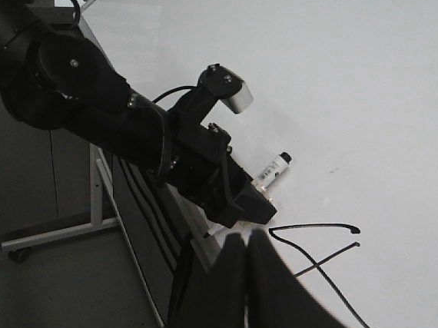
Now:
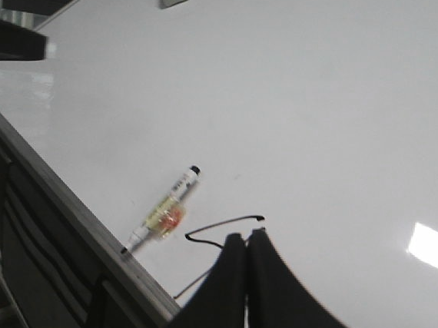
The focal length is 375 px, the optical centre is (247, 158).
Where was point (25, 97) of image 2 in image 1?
[130, 44]
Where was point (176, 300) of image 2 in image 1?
hidden
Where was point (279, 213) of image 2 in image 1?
[377, 228]
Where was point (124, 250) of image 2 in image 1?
[206, 235]
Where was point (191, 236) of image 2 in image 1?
[275, 233]
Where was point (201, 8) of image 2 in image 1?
out of view
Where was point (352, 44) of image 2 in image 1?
out of view
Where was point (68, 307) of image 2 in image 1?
[161, 250]
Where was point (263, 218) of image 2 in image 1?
[358, 231]
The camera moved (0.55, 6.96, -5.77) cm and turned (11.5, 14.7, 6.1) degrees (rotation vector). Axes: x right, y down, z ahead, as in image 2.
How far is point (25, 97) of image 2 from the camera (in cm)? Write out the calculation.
Match in image 1: (130, 44)
Lens distortion: small
Without the rotation = (130, 44) rotated by (-11.5, -14.7, -6.1) degrees = (11, 133)
Parallax in y = 133 - 97 = 36 px
Pixels from centre = 133 - 158 = -25 px
Depth = (focal length · move down - pixels from centre · move ahead) / parallax = (375 · 6.96 - (-25) · (-5.77)) / 36 = (2610 - 144.25) / 36 = 2465.75 / 36 = 68.5 cm
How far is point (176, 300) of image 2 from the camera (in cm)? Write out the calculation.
Match in image 1: hidden, so can't triangulate
Depth by eye ≈ 39.1 cm
